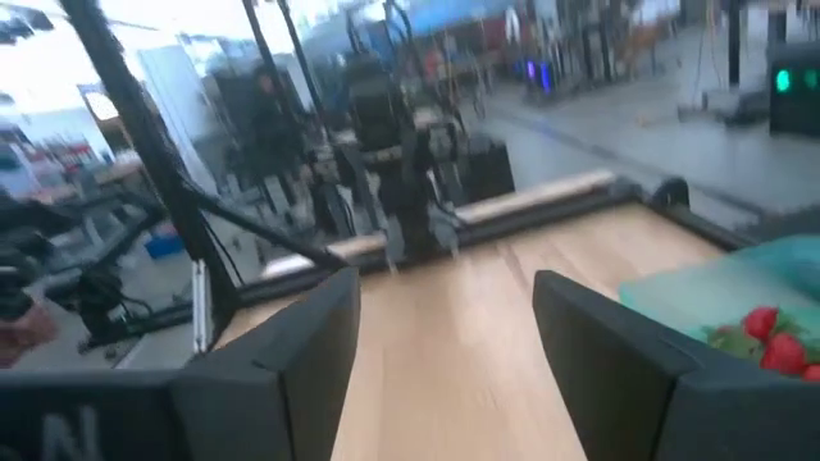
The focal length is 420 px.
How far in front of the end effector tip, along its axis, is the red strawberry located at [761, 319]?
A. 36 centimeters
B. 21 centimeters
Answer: B
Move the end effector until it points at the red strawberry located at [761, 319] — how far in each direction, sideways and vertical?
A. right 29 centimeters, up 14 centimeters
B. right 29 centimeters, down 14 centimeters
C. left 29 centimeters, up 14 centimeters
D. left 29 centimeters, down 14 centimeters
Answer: B
